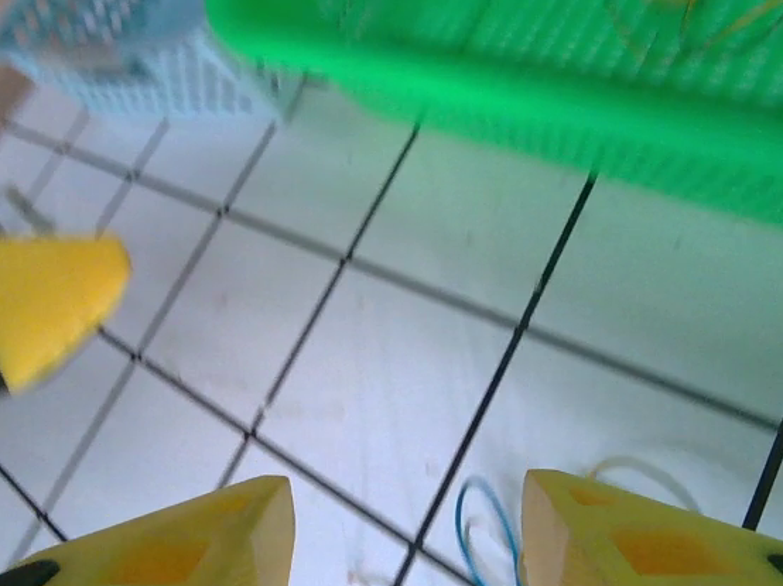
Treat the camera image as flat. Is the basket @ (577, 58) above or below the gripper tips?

above

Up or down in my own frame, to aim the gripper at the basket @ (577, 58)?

up

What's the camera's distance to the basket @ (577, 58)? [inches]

10.7 in

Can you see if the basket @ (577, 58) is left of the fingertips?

no

